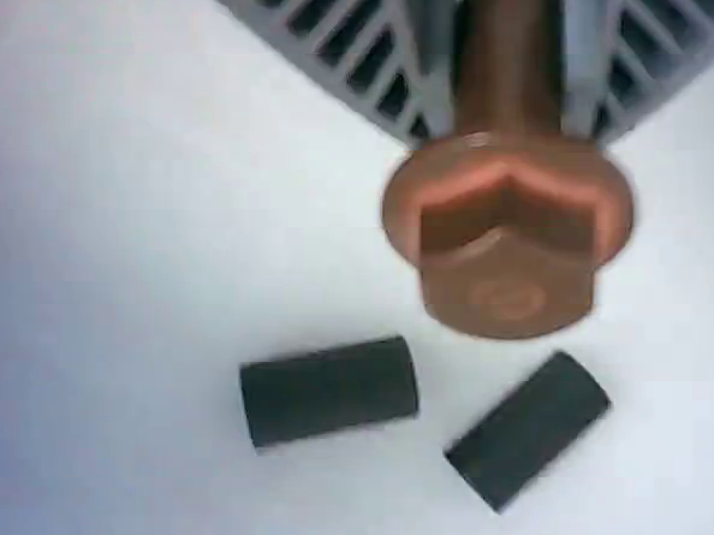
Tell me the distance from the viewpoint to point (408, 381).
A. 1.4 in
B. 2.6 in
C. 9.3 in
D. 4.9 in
C
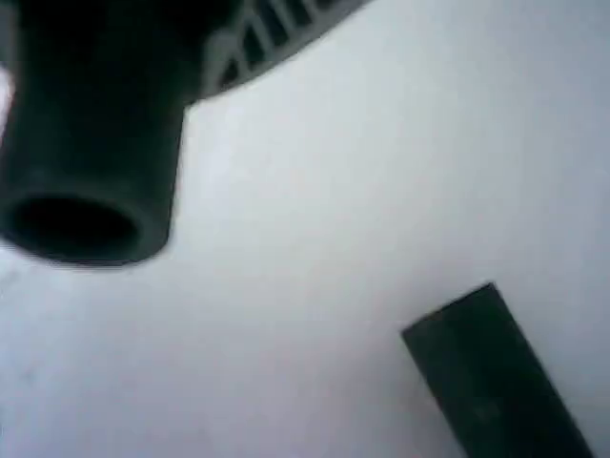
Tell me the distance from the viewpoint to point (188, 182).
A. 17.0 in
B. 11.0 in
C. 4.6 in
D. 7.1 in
D
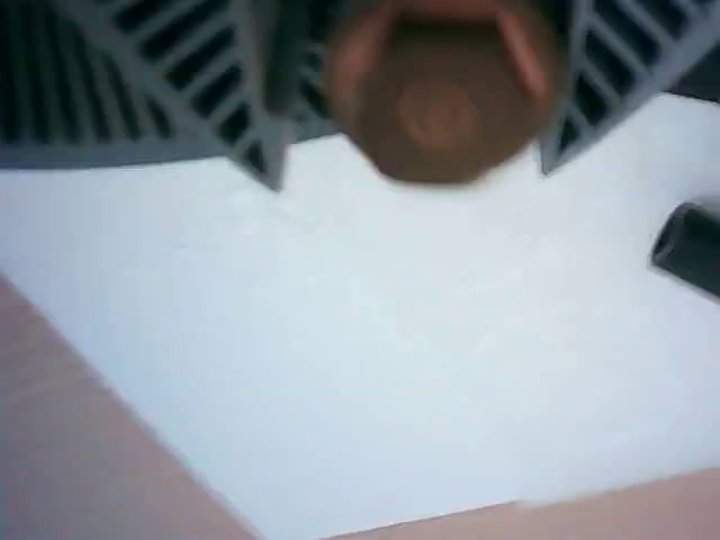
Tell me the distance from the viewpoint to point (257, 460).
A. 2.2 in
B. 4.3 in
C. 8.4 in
C
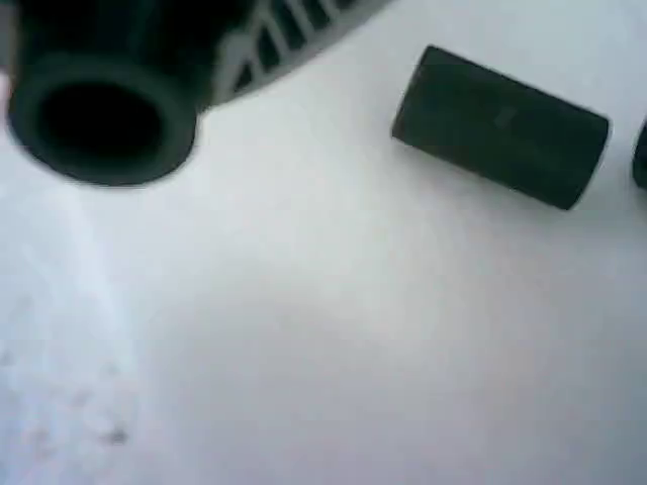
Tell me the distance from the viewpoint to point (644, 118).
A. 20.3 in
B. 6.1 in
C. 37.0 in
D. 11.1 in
B
